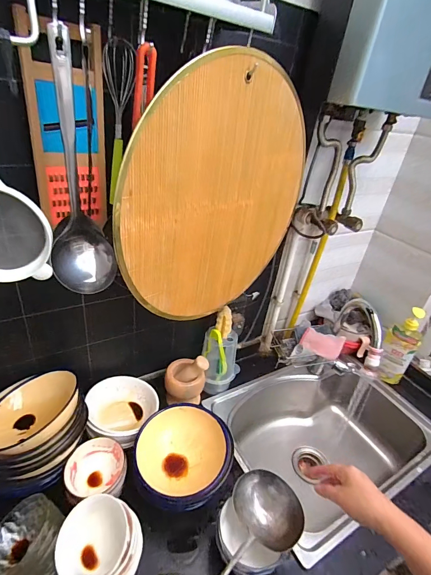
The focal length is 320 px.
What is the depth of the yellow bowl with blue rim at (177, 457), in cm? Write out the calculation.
Edge pixels: (183, 403), (183, 511)
Actual size: about 22.7 cm
Size in pixels = 511 - 403 = 108 px
Depth = focal length * actual size / size in pixels = 320 * 22.7 / 108 = 67.3 cm
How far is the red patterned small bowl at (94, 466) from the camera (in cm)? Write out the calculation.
Edge pixels: (94, 438), (94, 495)
Actual size: about 11.3 cm
Size in pixels = 495 - 438 = 57 px
Depth = focal length * actual size / size in pixels = 320 * 11.3 / 57 = 63.4 cm
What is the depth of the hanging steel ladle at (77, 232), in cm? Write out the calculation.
Edge pixels: (47, 22), (102, 290)
Actual size: about 34.2 cm
Size in pixels = sqrt((102 - 47)^2 + (290 - 22)^2) = 274 px
Depth = focal length * actual size / size in pixels = 320 * 34.2 / 274 = 39.9 cm
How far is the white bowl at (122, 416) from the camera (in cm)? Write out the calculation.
Edge pixels: (85, 401), (159, 401)
Actual size: about 17.6 cm
Size in pixels = 159 - 85 = 74 px
Depth = focal length * actual size / size in pixels = 320 * 17.6 / 74 = 76.1 cm
